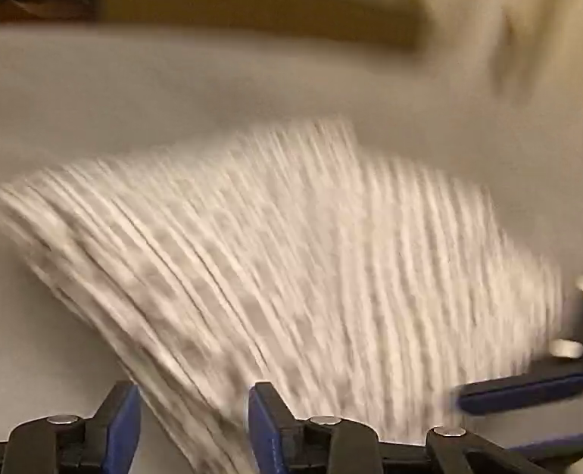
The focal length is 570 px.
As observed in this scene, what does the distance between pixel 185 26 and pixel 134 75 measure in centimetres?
120.5

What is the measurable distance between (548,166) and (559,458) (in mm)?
609

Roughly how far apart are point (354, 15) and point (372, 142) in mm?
1463

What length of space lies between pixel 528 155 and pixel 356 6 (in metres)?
1.310

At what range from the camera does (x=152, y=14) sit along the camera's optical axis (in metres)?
1.555

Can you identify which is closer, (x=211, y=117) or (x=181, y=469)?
(x=181, y=469)

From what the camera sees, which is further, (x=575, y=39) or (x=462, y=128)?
(x=575, y=39)

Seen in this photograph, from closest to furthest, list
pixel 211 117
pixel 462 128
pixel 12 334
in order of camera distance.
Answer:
1. pixel 12 334
2. pixel 211 117
3. pixel 462 128

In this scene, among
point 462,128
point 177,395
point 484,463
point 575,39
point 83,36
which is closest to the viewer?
point 484,463

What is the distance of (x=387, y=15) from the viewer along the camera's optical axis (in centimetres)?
188.9

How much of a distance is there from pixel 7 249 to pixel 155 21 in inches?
58.01

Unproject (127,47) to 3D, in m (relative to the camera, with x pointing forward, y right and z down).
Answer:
(0.598, -0.179, -0.217)

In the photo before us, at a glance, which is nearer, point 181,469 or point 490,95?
point 181,469

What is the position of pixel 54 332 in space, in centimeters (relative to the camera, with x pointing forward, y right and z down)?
(23.9, -10.7, 4.3)

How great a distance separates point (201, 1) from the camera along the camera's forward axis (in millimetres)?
1593

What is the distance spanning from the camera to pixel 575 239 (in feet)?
1.713

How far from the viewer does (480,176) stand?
1.852ft

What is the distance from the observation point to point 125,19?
60.19 inches

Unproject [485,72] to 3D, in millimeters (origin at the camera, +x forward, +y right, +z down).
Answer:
(2157, 807, -668)

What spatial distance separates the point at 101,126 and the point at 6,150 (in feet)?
0.280

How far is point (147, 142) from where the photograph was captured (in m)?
0.415

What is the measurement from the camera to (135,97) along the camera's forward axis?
1.582ft

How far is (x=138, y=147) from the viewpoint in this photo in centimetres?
40.4
